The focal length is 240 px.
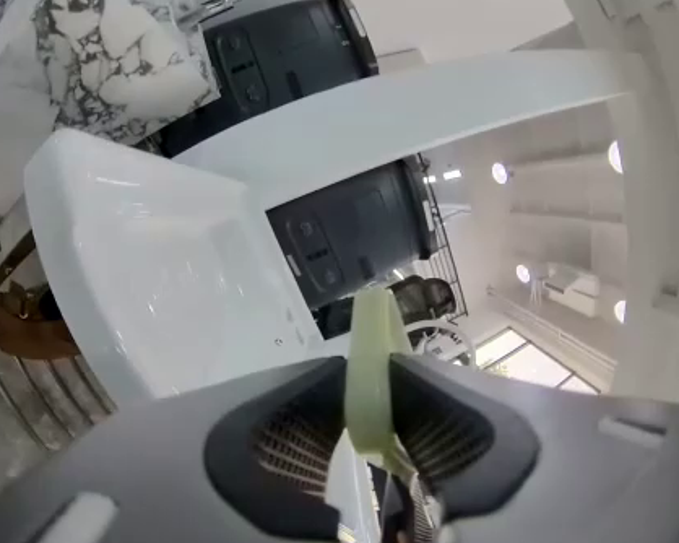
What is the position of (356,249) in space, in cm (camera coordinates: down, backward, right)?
(-8.6, -95.9, 6.7)

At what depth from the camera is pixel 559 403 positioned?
0.178 ft

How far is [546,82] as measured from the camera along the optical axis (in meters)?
0.488

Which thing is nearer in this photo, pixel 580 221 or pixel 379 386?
pixel 379 386

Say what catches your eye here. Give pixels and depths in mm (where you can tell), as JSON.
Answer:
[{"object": "soap dish", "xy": [372, 379], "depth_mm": 103}, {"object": "sink", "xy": [143, 275]}]

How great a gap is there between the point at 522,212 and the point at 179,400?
282.14 inches

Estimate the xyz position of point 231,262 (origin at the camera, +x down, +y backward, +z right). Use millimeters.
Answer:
(-15, -467, -213)

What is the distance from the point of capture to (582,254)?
4019mm

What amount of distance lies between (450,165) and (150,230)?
19.733 ft

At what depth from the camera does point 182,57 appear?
0.304 meters

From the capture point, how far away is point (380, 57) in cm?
156.8

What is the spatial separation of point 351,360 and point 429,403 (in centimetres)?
3.9

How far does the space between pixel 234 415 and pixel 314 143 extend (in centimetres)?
57.8

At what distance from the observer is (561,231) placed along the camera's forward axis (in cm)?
436.1

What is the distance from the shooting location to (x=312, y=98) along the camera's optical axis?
1.636 ft

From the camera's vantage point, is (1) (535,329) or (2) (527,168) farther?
(1) (535,329)

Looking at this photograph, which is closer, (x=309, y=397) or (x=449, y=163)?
(x=309, y=397)

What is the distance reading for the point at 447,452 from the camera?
0.075 metres
